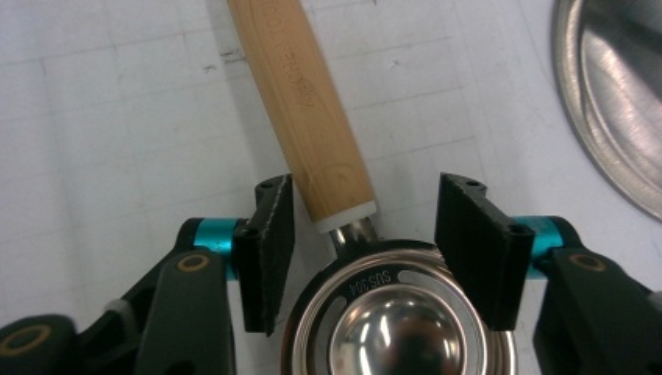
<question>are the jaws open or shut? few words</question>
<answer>open</answer>
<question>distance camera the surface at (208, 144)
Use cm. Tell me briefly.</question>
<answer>Somewhere near 11.6 cm.</answer>
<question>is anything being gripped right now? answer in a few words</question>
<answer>no, nothing gripped</answer>
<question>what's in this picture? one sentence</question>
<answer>A round, shiny metal utensil with a wooden handle lies on a white surface between two black gripper fingers, with part of another metal item at the right edge.</answer>
